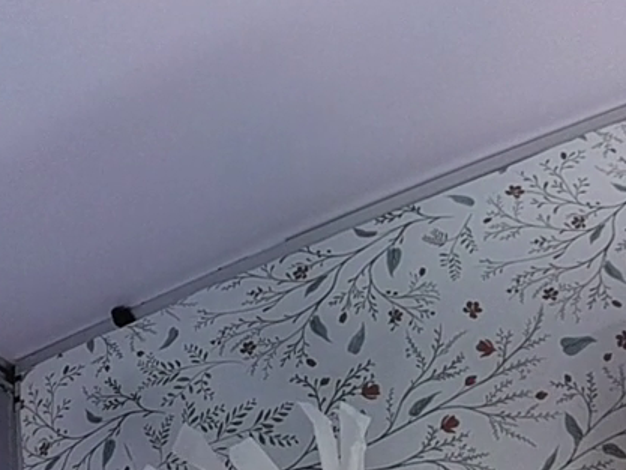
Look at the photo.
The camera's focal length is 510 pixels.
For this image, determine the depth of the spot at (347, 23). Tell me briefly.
Somewhere near 39.7 centimeters.

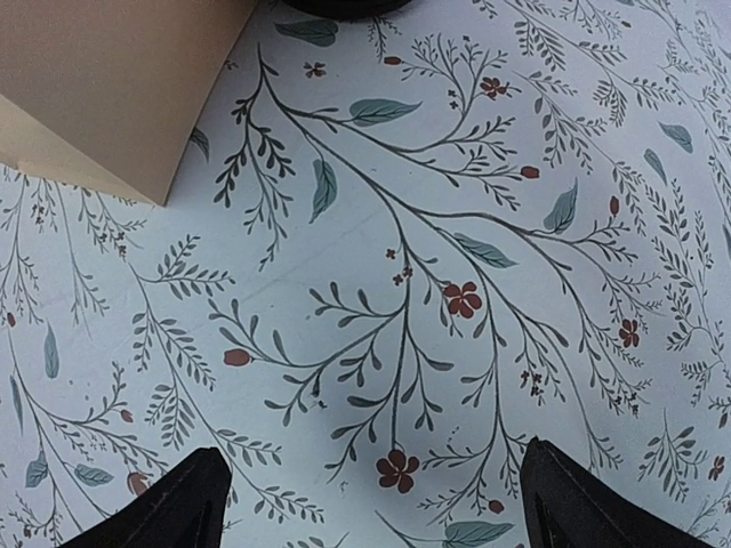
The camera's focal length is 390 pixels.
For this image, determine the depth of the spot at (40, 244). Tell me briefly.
Somewhere near 14.7 centimeters.

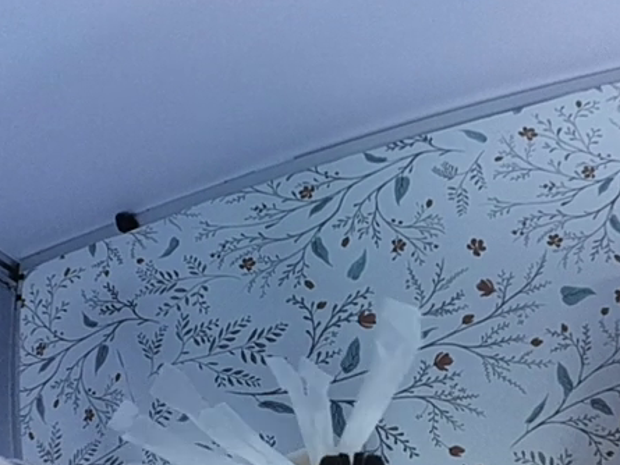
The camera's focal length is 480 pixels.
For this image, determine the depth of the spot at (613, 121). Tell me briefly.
Somewhere near 43.2 centimeters.

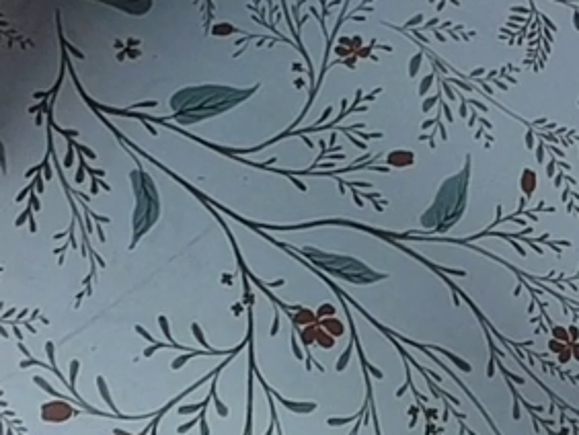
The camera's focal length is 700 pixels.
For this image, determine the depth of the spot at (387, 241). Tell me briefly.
Somewhere near 24.5 centimeters.

